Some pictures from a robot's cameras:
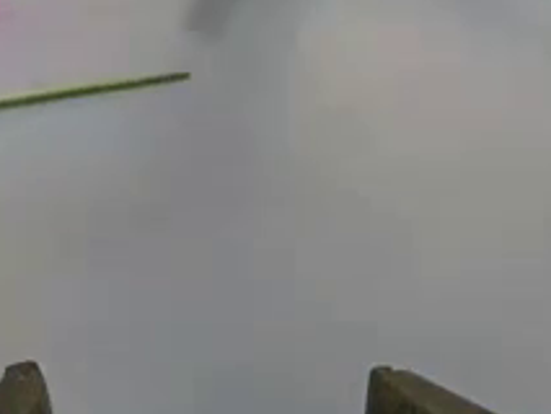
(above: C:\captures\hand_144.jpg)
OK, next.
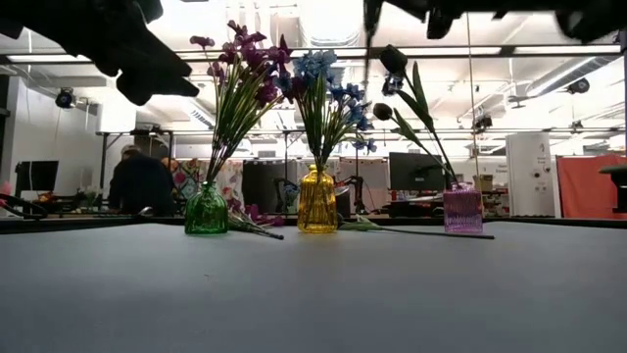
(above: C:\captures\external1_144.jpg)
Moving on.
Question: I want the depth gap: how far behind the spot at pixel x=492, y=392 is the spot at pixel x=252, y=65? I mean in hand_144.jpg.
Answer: about 14.5 centimeters

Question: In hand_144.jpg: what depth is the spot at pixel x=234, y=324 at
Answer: about 35.3 centimeters

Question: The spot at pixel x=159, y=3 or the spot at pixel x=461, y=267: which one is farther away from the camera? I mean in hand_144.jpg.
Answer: the spot at pixel x=159, y=3

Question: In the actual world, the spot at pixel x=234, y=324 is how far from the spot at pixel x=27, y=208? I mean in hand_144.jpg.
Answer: about 11.0 centimeters

